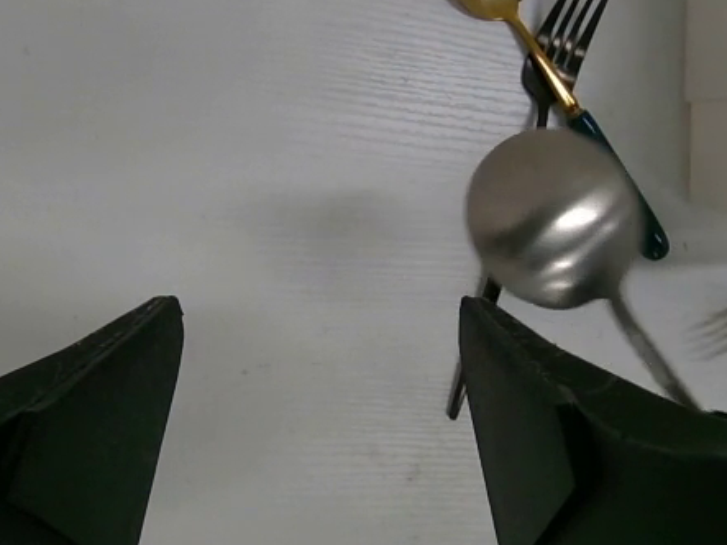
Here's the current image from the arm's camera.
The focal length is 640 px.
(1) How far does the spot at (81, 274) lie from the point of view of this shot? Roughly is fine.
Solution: Approx. 270 mm.
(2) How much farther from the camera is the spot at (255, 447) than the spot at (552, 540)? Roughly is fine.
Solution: Approx. 211 mm.
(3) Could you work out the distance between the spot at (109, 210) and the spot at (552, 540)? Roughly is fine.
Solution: Approx. 235 mm.
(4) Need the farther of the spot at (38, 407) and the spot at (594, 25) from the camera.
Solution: The spot at (594, 25).
